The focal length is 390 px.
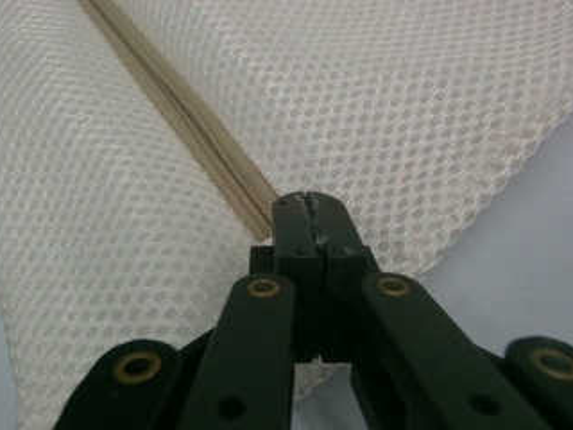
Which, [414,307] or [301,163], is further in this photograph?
[301,163]

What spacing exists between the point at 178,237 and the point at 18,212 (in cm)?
6.5

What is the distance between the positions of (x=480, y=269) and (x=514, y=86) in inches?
2.34

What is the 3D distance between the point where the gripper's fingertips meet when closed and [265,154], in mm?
30

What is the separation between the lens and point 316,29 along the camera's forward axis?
156 mm

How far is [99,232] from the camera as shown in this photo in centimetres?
12.0

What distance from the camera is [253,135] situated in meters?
0.123

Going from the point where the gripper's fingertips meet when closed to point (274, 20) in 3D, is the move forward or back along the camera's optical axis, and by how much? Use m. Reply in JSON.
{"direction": "forward", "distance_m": 0.047}

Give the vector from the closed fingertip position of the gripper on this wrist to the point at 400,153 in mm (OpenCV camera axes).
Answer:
(26, -27, 4)

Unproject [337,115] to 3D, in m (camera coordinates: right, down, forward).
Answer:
(0.016, -0.031, 0.120)

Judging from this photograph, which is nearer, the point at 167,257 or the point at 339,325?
the point at 339,325

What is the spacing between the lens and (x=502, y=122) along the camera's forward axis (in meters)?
0.122

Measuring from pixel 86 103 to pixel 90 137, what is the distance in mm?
19

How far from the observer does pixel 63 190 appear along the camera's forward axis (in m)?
0.132

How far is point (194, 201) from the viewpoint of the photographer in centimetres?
11.2

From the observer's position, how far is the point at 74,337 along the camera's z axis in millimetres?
102

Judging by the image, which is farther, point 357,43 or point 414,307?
point 357,43

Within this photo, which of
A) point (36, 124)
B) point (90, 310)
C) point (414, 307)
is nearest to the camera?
point (414, 307)

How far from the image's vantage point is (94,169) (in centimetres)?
13.0

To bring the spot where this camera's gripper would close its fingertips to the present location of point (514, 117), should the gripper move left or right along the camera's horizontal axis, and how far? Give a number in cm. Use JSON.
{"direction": "right", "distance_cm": 6.4}

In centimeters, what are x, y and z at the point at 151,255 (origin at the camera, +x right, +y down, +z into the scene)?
(-3.9, 1.1, 11.0)

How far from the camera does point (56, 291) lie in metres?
0.113

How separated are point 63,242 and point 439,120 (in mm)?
124

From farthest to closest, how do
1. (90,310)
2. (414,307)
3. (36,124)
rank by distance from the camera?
(36,124) > (90,310) > (414,307)

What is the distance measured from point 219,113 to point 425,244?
0.080 m

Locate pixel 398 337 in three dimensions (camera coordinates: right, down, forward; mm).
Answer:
(17, 19, 60)

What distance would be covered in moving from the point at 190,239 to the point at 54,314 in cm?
4.4
